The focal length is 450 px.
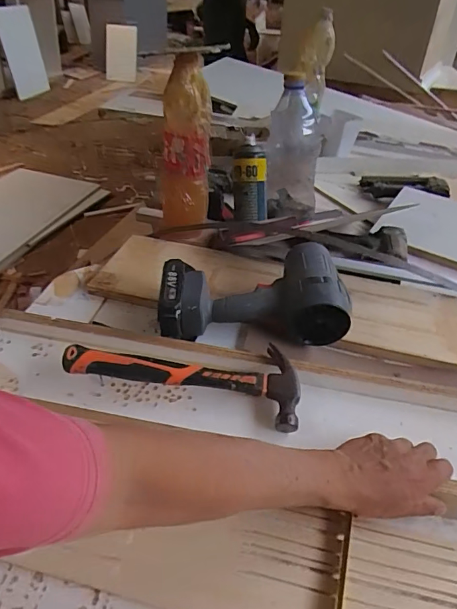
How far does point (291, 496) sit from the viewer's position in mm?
373

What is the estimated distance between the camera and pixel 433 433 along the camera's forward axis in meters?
0.544

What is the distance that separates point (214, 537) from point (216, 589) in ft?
0.149

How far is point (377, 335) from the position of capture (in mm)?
663

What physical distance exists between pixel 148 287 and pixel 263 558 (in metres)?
0.428

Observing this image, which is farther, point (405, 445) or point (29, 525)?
point (405, 445)

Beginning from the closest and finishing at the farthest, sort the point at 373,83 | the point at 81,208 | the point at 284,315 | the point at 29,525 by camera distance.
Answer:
the point at 29,525 → the point at 284,315 → the point at 373,83 → the point at 81,208

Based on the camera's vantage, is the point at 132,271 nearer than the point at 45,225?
Yes

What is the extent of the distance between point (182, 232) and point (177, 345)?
30.8cm

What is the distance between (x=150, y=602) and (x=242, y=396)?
226mm

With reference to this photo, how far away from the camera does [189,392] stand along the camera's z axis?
1.806 ft

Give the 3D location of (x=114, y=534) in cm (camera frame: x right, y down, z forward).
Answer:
(-10.7, 21.6, 42.5)

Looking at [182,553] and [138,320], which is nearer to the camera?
[182,553]

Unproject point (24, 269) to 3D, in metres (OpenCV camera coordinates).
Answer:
(-1.010, -0.172, 2.240)

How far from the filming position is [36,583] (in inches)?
15.49

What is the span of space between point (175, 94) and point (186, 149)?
8.6 cm

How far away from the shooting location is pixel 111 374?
0.531 m

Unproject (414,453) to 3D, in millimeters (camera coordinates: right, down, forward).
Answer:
(189, 151, 458)

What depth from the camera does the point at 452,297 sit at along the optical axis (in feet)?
2.490

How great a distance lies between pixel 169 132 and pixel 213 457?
1.907ft

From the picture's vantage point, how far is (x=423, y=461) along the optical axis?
0.453 m

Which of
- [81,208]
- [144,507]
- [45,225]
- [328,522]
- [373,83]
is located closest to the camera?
[144,507]

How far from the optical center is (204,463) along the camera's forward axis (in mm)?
326
